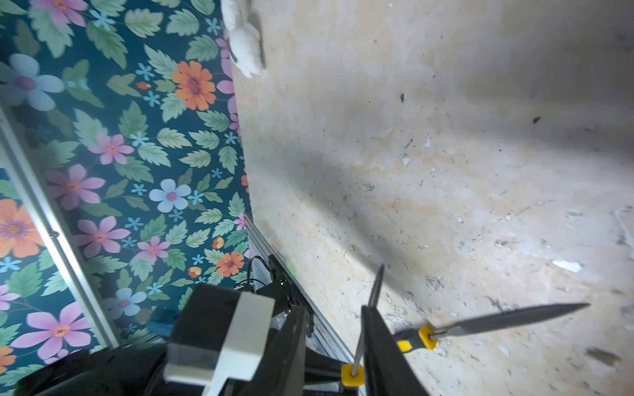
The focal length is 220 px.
Prompt: side-to-side offset of the black-and-yellow handle near <412, 339> from fingertips
Give it in cm.
Response: Should be 7.9 cm right.

Prompt: How far must I push the gripper forward so the fingertips line up with the black-and-yellow handle near <412, 339> (cm)?
Response: About 6.8 cm, forward only.

Prompt: From the camera's perspective on the wrist, up or down to point at the black-and-yellow handle near <412, 339>?
Response: Looks like down.

